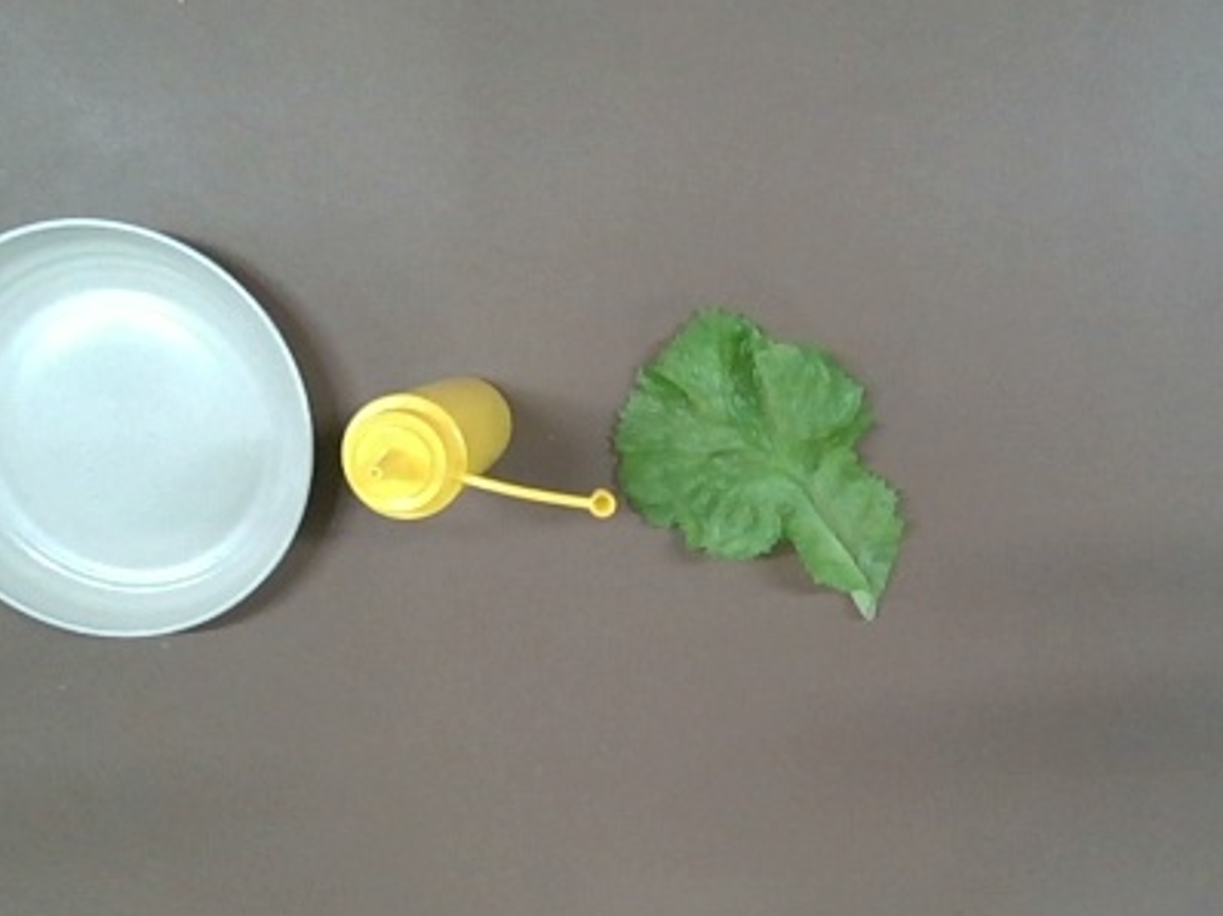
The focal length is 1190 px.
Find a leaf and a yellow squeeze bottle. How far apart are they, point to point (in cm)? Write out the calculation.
Leaf: pixel (739, 431), depth ≈ 57.8 cm
Yellow squeeze bottle: pixel (419, 447), depth ≈ 43.8 cm
Difference across the image ≈ 12.4 cm
Depth difference = 57.8 − 43.8 = 14.0 cm
Distance = √(difference across the image² + depth difference²) = √(12.4² + 14.0²) = 18.7 cm
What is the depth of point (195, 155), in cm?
55.6
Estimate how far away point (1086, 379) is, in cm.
58.9
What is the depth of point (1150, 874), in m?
0.653
